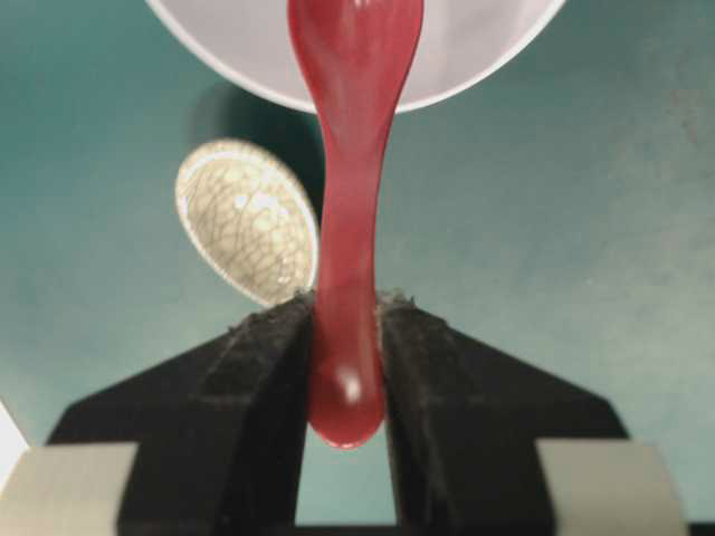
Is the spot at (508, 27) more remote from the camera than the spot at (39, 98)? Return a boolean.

False

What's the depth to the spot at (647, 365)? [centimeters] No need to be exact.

35

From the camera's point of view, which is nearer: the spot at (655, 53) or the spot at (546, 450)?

spot at (546, 450)

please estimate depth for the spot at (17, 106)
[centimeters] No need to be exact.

35

